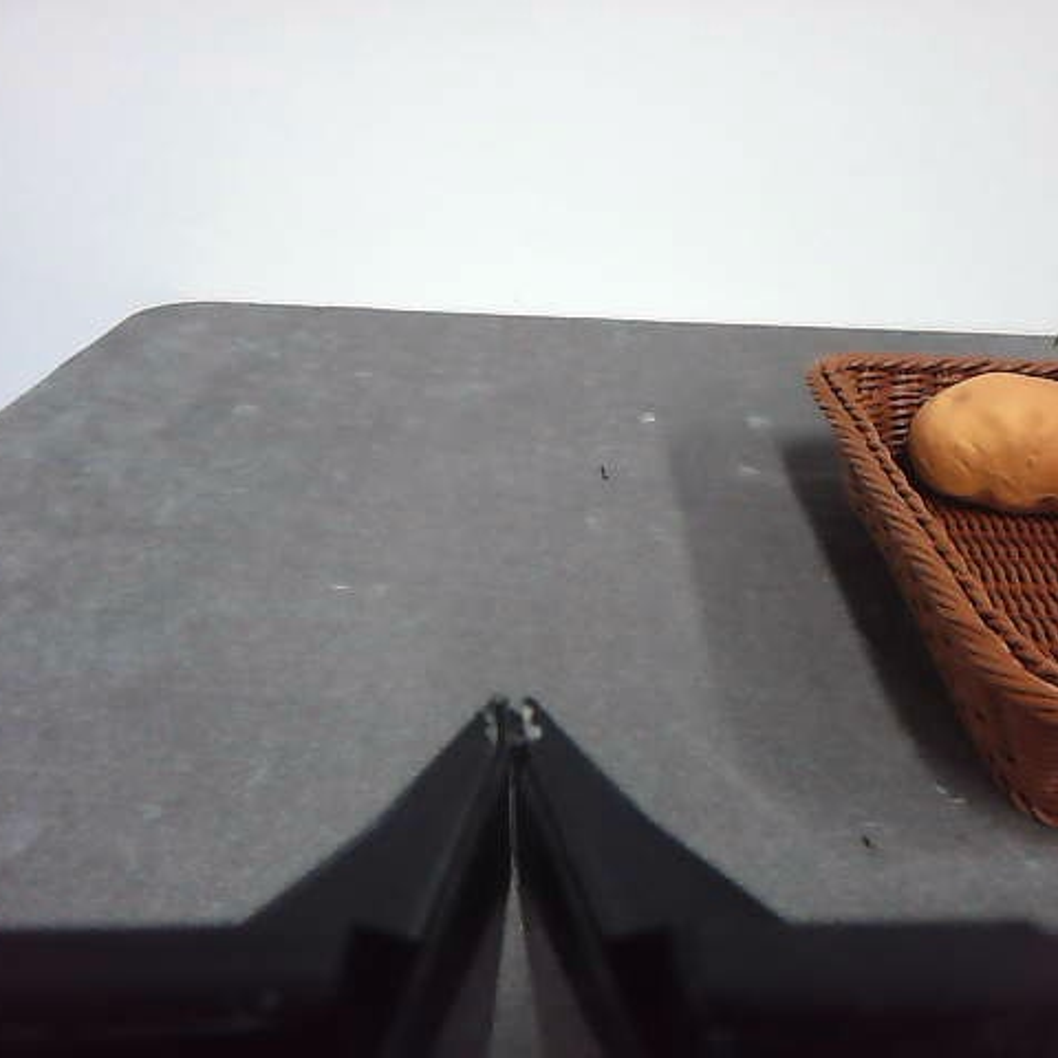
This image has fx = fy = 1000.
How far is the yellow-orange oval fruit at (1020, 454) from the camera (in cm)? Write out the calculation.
True size ≈ 6.0 cm
Opposite edges: (1009, 512), (1036, 378)
Size in pixels = sqrt((1036 - 1009)^2 + (512 - 378)^2) = 137 px
Distance from the camera = focal length * true size / size in pixels = 1000 * 6.0 / 137 = 43.8 cm
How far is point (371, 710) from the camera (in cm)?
33.4
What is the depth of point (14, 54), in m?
0.665
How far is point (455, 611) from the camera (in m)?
0.389
